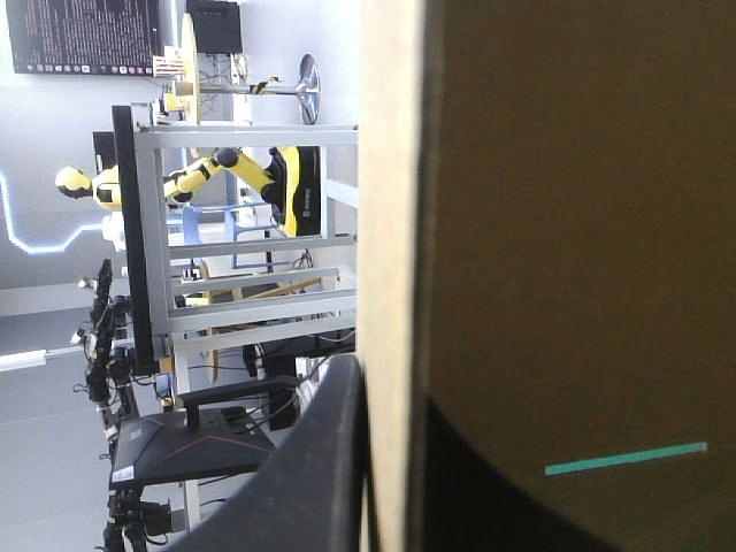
The depth of point (213, 154) is 3.40 m.
From the viewpoint of this photo, point (35, 336) is 4.18 m away.
From the viewpoint of this photo, point (163, 31) is 4.67 m away.
Of the pair point (289, 91) and point (139, 90), the one farther out is point (139, 90).
The vector from point (332, 108) to point (213, 154) has a length of 0.77 m.
The 3D distance between point (35, 336) and point (289, 91) comes to 2.56 m.
Point (332, 108) sits 3.28 m from the camera.
Judging by eye, point (274, 204) is 3.58 m from the camera.
